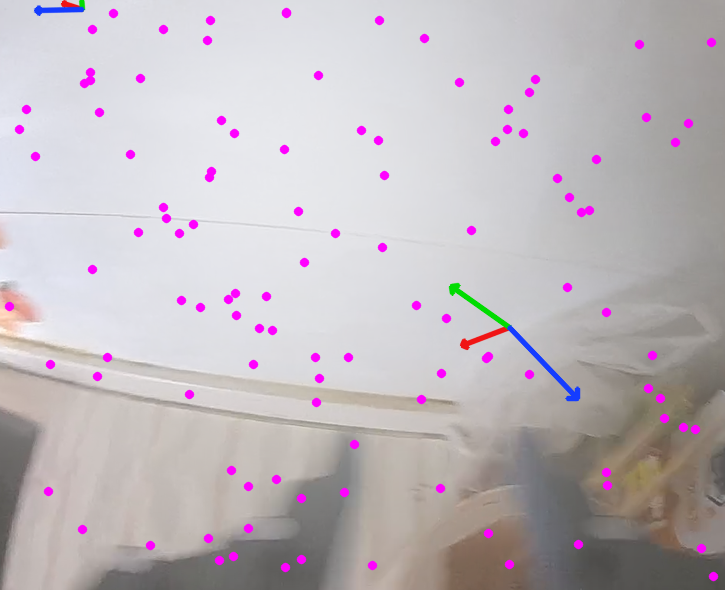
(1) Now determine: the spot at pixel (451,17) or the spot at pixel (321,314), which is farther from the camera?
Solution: The spot at pixel (321,314)
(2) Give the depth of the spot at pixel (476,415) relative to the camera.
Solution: 374 mm
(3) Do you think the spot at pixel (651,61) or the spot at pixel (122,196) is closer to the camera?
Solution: The spot at pixel (651,61)
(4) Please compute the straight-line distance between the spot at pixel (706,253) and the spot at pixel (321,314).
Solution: 268 mm
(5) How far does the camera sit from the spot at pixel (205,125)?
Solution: 227 mm
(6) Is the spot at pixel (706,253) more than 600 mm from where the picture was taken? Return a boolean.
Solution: False
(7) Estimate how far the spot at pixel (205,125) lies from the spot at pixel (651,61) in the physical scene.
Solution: 222 mm
